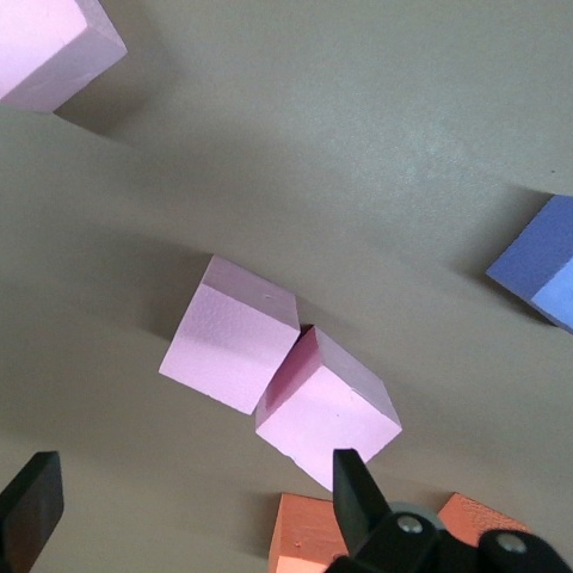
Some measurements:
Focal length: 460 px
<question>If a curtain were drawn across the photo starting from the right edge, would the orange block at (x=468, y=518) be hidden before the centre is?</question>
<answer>Yes</answer>
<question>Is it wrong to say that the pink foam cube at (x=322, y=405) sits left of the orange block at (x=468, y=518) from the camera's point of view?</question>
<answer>No</answer>
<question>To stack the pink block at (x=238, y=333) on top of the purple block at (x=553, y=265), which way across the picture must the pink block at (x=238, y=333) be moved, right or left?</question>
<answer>Right</answer>
